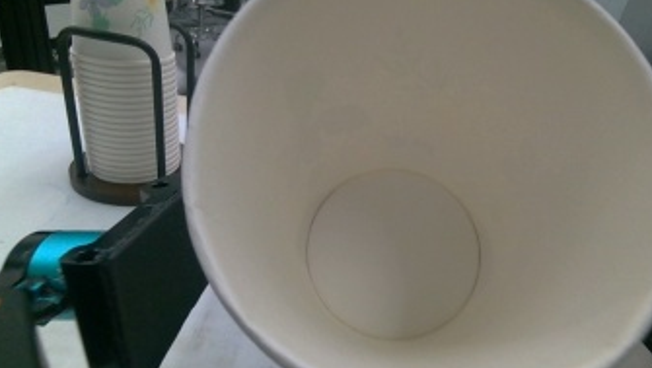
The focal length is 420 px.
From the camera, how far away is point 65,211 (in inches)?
12.96

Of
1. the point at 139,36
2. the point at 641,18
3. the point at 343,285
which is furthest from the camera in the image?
the point at 641,18

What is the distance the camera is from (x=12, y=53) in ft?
3.852

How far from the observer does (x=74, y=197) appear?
34.6cm

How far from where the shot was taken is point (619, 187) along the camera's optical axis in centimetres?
6.9

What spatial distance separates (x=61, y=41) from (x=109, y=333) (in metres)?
0.309

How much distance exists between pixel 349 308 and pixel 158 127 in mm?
263

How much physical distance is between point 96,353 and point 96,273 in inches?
0.54

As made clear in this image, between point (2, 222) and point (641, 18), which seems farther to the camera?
point (641, 18)

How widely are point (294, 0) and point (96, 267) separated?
54mm

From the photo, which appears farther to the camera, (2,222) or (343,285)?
(2,222)

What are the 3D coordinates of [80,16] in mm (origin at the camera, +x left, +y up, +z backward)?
(167, 114, -299)

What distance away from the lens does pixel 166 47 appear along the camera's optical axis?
0.327 metres

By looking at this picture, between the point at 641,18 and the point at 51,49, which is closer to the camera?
the point at 51,49

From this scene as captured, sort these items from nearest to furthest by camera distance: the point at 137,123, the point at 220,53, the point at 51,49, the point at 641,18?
the point at 220,53, the point at 137,123, the point at 51,49, the point at 641,18

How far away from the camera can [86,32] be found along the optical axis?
0.970ft

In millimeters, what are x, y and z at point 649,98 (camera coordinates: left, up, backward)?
(-53, 14, -65)

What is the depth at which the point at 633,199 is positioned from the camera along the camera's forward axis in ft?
0.218

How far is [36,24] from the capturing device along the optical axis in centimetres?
115.9

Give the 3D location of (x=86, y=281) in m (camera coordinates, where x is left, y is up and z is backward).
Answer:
(0.035, -0.014, -0.065)

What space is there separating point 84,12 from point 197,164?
0.296 m

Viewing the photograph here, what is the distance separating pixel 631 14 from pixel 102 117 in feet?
16.678

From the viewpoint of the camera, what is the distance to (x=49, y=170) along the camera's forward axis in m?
0.376
